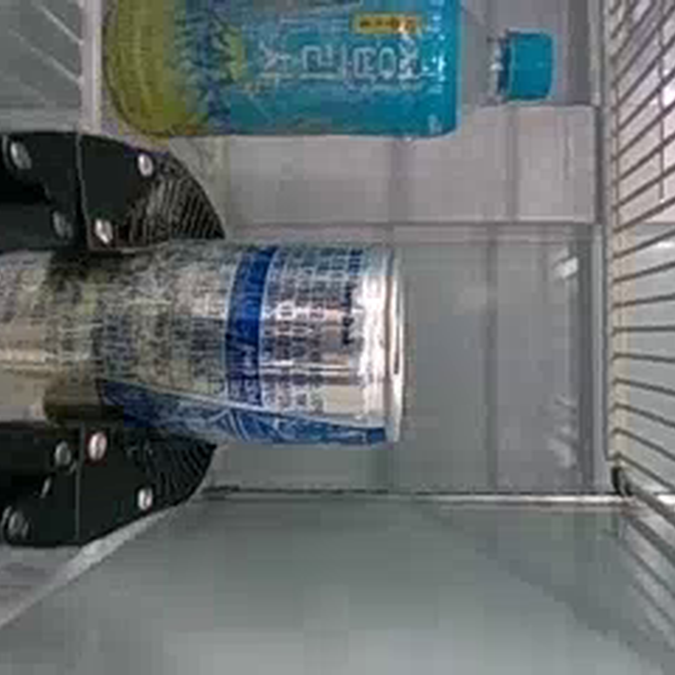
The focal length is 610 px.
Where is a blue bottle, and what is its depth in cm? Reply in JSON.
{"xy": [223, 66], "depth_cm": 27.1}
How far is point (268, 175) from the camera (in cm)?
43.2
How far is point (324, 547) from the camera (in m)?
0.32
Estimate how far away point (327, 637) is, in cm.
22.2
